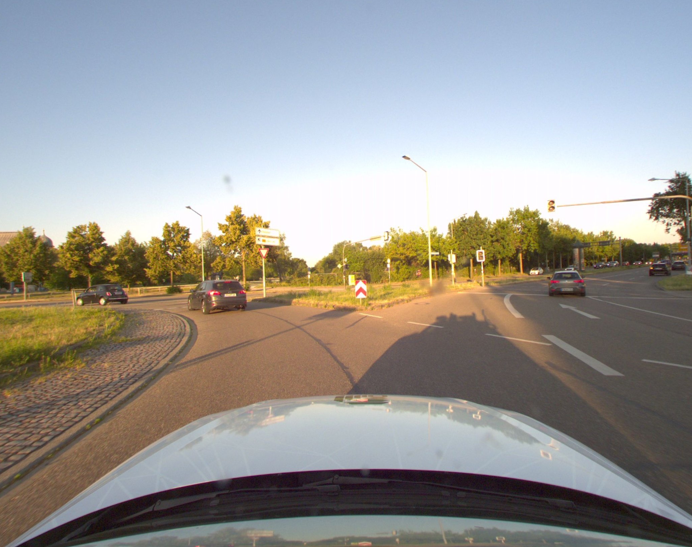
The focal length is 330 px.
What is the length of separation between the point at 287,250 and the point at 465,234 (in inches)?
1441

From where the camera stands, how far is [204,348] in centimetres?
712

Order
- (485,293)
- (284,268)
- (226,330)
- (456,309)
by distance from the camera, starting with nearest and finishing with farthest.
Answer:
(226,330), (456,309), (485,293), (284,268)

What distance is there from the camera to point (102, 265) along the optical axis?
1680 inches

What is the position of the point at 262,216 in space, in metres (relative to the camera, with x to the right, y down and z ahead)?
(-10.29, -6.94, 40.79)

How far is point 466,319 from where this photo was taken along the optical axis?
9978 millimetres

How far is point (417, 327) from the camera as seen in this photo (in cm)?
898

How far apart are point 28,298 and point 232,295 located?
51738 millimetres

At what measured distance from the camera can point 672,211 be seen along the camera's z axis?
109 ft

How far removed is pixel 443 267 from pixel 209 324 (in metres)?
50.7

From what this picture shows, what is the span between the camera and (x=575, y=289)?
16312 mm

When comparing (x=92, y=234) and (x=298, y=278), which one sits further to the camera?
(x=298, y=278)

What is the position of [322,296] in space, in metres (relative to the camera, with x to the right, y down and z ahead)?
(-1.35, 1.37, 19.42)

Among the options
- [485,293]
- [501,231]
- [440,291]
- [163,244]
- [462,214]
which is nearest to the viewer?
[485,293]

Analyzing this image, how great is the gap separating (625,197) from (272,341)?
2245 centimetres

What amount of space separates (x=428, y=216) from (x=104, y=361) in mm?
23688

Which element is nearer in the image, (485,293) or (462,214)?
(485,293)

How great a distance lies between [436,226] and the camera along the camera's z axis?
46.6 m

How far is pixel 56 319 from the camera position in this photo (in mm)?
11913

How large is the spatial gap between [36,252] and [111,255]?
12215 millimetres

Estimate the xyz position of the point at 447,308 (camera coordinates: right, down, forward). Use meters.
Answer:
(4.11, 1.41, 12.95)

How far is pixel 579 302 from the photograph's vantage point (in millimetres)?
13825

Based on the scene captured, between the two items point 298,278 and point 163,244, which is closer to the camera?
point 163,244
